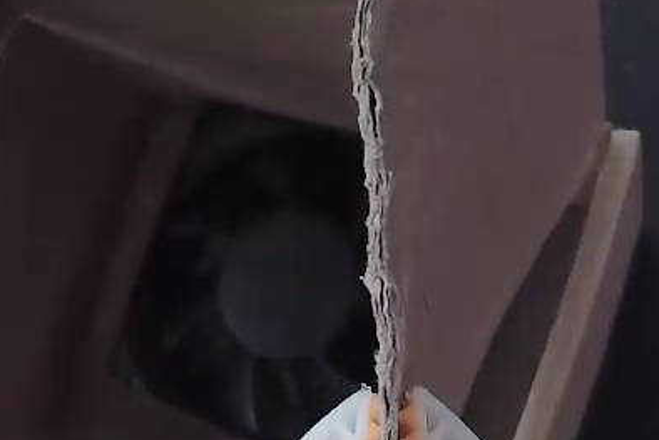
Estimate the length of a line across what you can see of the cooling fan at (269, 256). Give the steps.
True size ≈ 9.1 cm
Edge pixels: (230, 428), (300, 125)
Apparent size = sqrt((300 - 230)^2 + (428 - 125)^2) = 311 px
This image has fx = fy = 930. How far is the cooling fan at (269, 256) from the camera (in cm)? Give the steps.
Distance = focal length * true size / apparent size = 930 * 9.1 / 311 = 27.2 cm
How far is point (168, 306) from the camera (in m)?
0.271
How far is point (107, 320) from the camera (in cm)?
30.4
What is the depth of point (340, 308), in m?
0.256
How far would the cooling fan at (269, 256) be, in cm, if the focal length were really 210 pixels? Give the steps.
Distance = focal length * true size / apparent size = 210 * 9.1 / 311 = 6.1 cm
